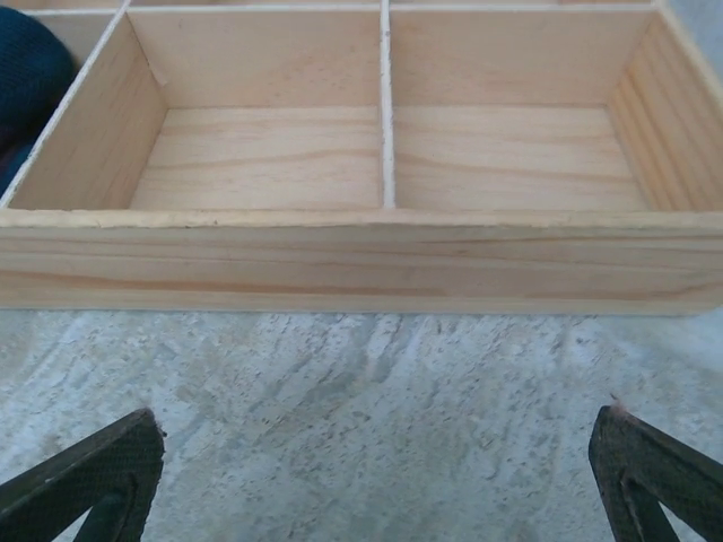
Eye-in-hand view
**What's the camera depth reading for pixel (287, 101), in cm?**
21.5 cm

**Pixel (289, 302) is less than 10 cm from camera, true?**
no

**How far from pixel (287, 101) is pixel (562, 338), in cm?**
16.3 cm

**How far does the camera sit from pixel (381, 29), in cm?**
17.3 cm

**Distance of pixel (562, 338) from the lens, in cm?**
15.3 cm

